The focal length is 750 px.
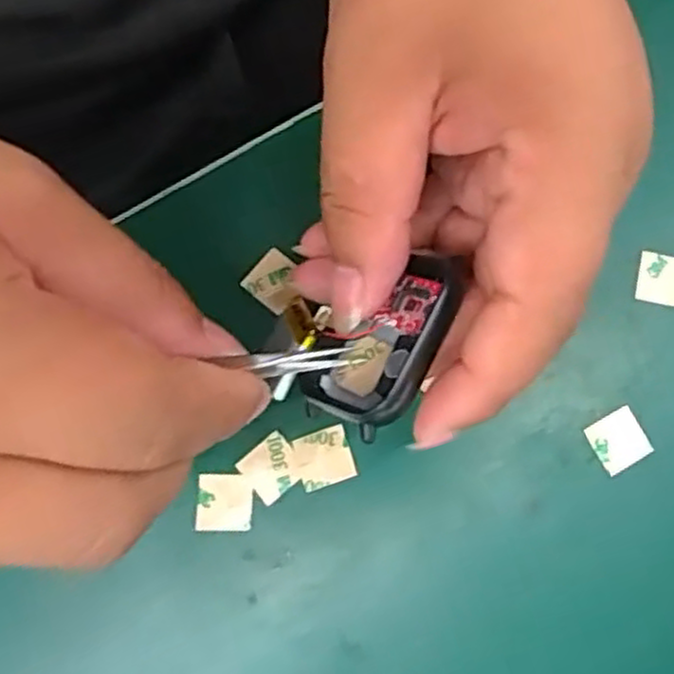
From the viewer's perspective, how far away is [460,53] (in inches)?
5.93

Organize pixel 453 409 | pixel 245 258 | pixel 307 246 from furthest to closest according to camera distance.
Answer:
pixel 245 258 → pixel 307 246 → pixel 453 409

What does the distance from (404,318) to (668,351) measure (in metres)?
0.090

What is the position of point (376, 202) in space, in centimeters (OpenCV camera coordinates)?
(0.9, -3.1, 17.1)

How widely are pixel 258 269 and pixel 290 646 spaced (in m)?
0.107

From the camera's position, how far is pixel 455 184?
0.643 ft

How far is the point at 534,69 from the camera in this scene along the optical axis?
0.144 m

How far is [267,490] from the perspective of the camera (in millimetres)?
222

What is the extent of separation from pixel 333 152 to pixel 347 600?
0.126 meters

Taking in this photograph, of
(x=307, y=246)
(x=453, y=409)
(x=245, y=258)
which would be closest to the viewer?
(x=453, y=409)

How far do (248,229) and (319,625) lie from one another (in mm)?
116

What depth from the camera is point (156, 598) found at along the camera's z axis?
221 millimetres

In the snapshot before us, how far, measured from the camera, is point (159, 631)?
22.0 centimetres

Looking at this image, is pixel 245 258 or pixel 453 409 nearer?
pixel 453 409

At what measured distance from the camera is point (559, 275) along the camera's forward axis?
148mm

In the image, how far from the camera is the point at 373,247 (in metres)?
0.175

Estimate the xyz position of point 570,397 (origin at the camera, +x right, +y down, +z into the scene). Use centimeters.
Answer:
(6.9, 1.8, 21.6)

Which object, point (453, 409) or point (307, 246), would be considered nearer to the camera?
point (453, 409)

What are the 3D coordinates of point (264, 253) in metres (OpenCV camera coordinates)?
(-0.021, -0.026, 0.231)

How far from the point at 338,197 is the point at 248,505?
96mm

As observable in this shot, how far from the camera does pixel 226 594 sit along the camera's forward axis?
0.218 meters

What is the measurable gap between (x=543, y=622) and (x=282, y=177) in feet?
0.497
